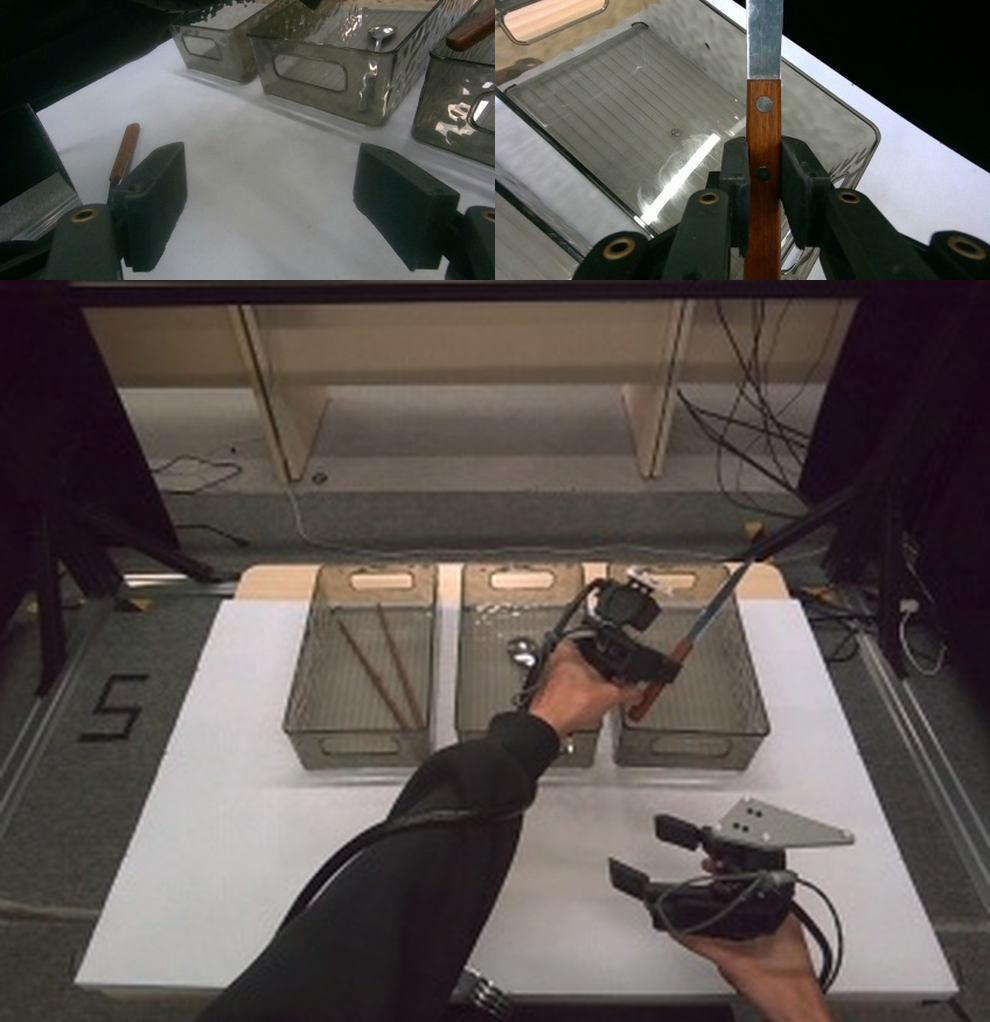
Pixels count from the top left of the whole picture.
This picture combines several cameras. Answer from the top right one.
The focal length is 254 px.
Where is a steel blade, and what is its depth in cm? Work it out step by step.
Location: (764, 36)
Opposite edges: (748, 40), (781, 40)
Span in the image = 781 - 748 = 33 px
True span ≈ 1.1 cm
Distance = focal length * true span / span in the image = 254 * 1.1 / 33 = 8.5 cm
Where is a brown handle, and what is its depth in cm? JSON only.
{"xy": [764, 125], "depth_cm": 8.8}
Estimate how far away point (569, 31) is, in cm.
22.4
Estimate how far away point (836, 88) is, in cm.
30.9
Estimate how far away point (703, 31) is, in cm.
23.5
